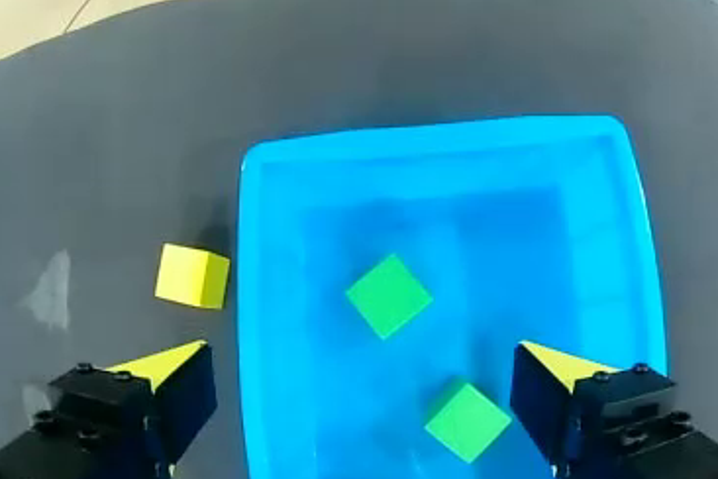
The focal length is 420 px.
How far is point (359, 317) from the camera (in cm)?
21.4
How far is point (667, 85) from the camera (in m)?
0.239
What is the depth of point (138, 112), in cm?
27.0
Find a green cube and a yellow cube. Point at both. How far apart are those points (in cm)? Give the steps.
Green cube: at (389, 295), depth ≈ 18.3 cm
Yellow cube: at (193, 275), depth ≈ 20.1 cm
Difference across the image ≈ 10.2 cm
Depth difference = 20.1 - 18.3 = 1.8 cm
Distance = √(difference across the image² + depth difference²) = √(10.2² + 1.8²) = 10.4 cm
